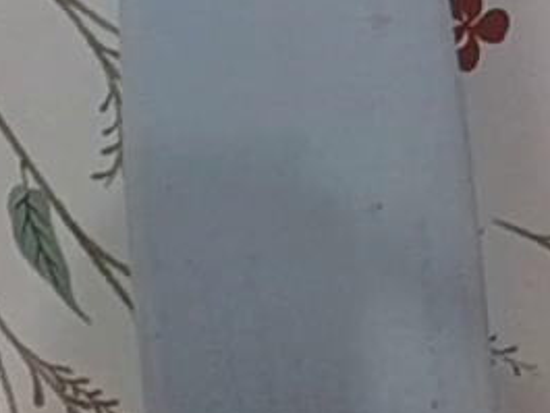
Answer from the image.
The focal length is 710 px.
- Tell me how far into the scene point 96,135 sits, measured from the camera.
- It's about 11.1 cm away.
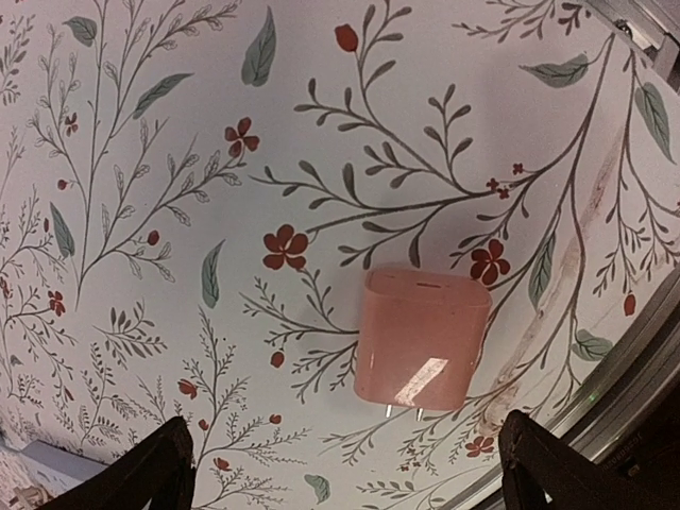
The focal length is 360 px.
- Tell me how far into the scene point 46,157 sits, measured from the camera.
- It's about 15.0 cm away.
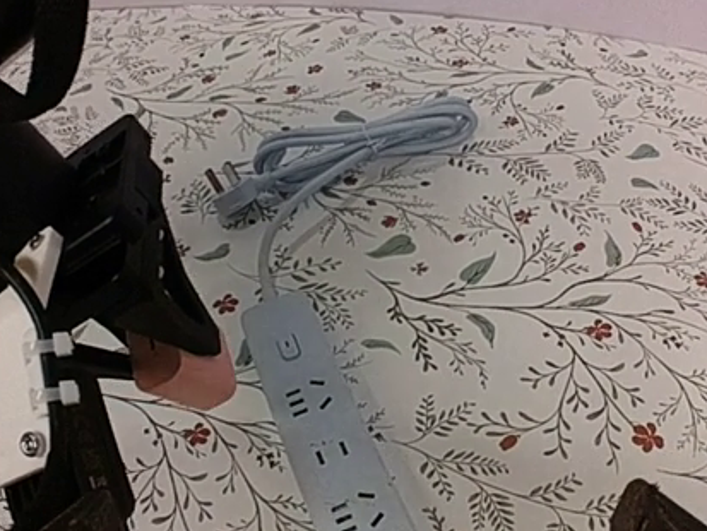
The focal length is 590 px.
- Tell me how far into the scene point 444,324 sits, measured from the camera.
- It's about 35.8 cm away.
